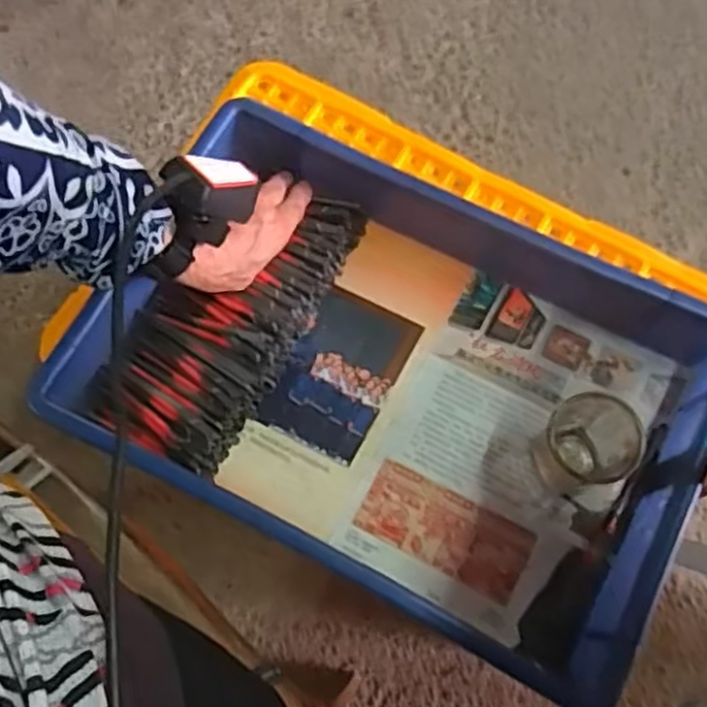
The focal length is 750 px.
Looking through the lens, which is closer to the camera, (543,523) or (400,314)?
(543,523)

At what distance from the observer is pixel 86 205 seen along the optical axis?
0.394 m

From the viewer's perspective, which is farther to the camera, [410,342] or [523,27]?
[523,27]

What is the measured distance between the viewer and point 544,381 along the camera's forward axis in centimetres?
57.4

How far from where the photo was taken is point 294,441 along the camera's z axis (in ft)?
1.837

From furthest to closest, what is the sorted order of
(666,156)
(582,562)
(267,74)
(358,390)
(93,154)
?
(666,156) > (267,74) > (358,390) > (582,562) > (93,154)

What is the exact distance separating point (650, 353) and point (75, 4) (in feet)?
3.049

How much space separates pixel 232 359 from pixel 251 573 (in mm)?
331

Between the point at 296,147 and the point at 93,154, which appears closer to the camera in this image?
the point at 93,154

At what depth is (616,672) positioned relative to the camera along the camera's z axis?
1.453 feet

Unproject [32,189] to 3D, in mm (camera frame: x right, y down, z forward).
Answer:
(-154, -78, 361)

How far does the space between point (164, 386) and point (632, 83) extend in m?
0.759

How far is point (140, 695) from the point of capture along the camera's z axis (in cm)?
29.2

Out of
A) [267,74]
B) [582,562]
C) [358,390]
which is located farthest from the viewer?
[267,74]

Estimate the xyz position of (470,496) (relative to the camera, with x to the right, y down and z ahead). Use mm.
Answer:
(87, 106, 547)

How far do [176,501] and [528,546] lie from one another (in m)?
0.429

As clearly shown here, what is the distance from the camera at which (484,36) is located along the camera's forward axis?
3.355 feet

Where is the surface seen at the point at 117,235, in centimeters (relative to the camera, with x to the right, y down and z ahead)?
(-13.1, -6.5, 41.7)

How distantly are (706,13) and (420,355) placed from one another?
0.756m

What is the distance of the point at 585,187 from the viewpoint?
935 millimetres

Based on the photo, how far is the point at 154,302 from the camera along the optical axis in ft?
1.871

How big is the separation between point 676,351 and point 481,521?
199 millimetres

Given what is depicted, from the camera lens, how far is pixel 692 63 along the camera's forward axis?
0.990 m
